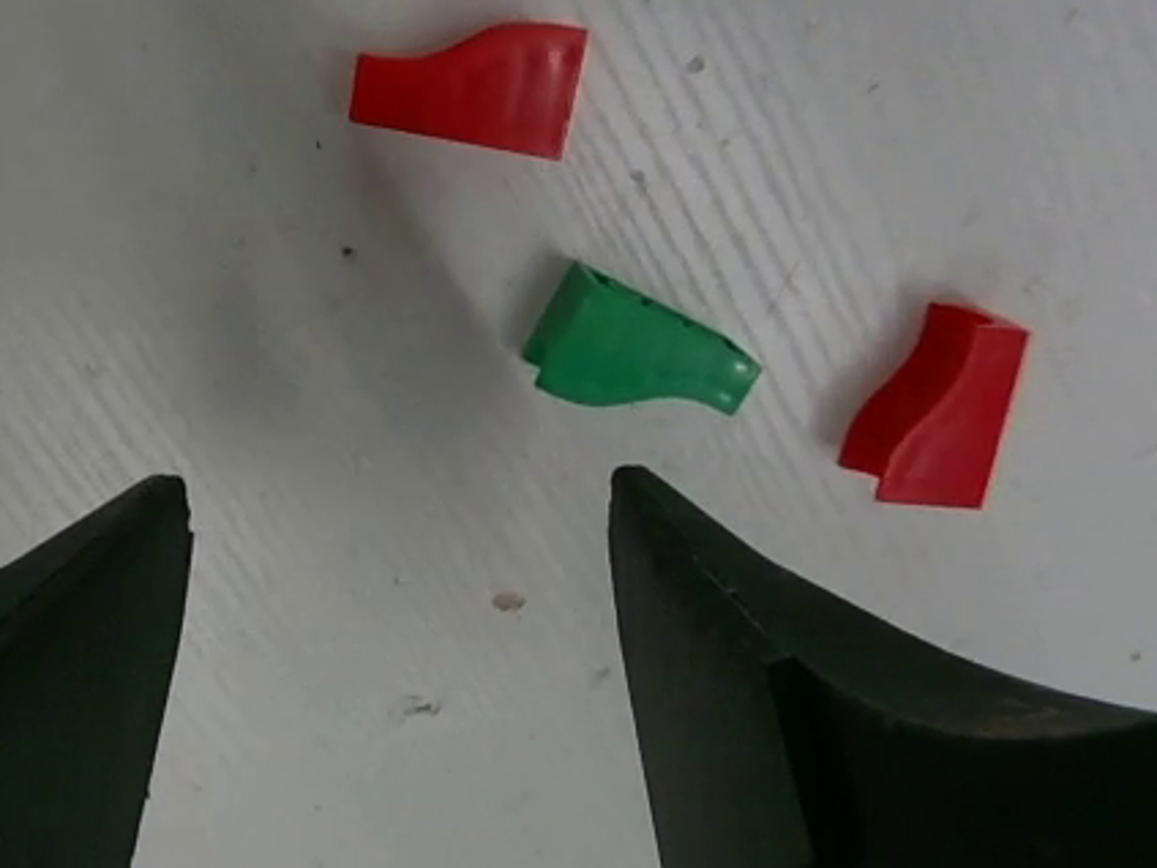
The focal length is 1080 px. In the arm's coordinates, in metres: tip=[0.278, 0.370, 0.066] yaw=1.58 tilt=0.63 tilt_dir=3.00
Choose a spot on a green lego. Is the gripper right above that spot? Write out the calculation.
Green lego: pixel (604, 348)
Going straight down, the gripper lands at: (384, 414)
Error right in the image ~ 0.033 m
Error up in the image ~ 0.015 m
Image right, in the arm's axes = (cos(yaw), sin(yaw)) = (cos(1.58), sin(1.58)) = (-0.009, 1.000)
Image up, in the arm's axes = (-sin(yaw), cos(yaw)) = (-1.000, -0.009)
Move = error right * image right + error up * image up = 0.033 * (-0.009, 1.000) + 0.015 * (-1.000, -0.009) = (-0.015, 0.033) m
Target = tip + move = (0.278, 0.370) + (-0.015, 0.033) = (0.263, 0.403) m
Length of the move = sqrt((-0.015)**2 + 0.033**2) = 0.036 m
Lined up (within 0.02 m)? 0.036 >= 0.02, so no
